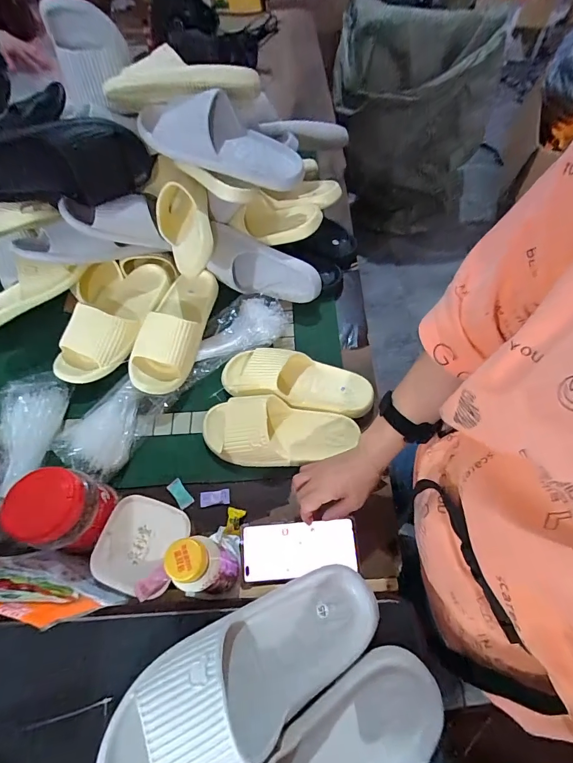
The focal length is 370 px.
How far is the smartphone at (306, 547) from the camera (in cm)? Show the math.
Edges: (242, 557), (355, 545)
Actual size across the view ≈ 16.1 cm
Apparent size = √((355 - 242)² + (557 - 545)²) = 114 px
Depth = focal length · actual size / apparent size = 370 · 16.1 / 114 = 52.3 cm
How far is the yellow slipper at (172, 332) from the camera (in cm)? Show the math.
Edges: (202, 271), (161, 395)
Actual size across the view ≈ 22.9 cm
Apparent size = √((202 - 161)² + (395 - 271)²) = 131 px
Depth = focal length · actual size / apparent size = 370 · 22.9 / 131 = 64.7 cm
